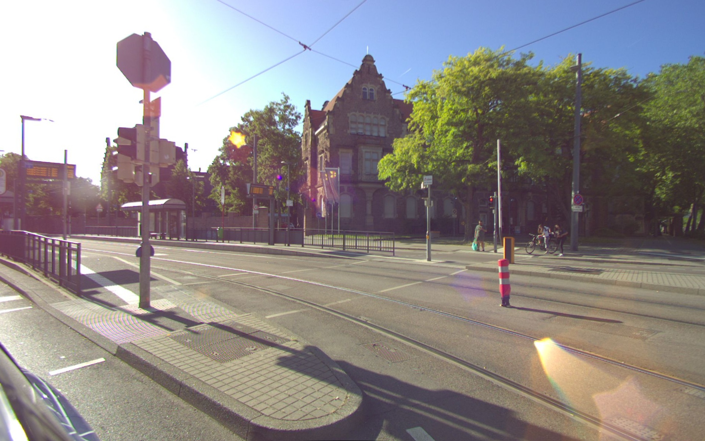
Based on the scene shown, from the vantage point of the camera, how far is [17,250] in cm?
1184

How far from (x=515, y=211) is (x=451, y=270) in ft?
146

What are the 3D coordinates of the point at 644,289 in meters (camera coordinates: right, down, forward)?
(6.32, 1.44, 7.77)

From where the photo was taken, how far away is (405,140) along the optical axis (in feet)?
89.2

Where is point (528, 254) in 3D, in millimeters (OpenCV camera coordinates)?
(9017, 1693, 18206)

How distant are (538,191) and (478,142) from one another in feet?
109

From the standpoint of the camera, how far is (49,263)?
8.99 meters

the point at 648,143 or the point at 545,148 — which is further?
the point at 648,143

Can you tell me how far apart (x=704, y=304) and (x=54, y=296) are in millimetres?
11988

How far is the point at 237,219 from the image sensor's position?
1613 inches

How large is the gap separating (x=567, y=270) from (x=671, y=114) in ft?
104

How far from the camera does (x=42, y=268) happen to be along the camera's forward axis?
9988 mm

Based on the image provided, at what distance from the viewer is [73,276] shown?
354 inches

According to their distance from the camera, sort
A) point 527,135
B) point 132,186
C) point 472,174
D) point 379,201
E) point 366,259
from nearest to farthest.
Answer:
point 366,259 → point 527,135 → point 472,174 → point 379,201 → point 132,186

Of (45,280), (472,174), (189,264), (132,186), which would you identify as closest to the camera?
(45,280)

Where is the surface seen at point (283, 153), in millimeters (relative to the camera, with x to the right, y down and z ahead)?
(-7171, -7235, 41299)

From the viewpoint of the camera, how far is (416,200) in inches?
1798

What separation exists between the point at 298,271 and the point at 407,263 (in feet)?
12.9

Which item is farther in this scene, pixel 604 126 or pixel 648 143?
pixel 648 143

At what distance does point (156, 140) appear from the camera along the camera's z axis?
260 inches

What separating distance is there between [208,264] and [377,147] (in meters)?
31.9

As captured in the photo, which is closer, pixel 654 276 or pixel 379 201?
pixel 654 276

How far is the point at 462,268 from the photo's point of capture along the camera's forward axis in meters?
11.3
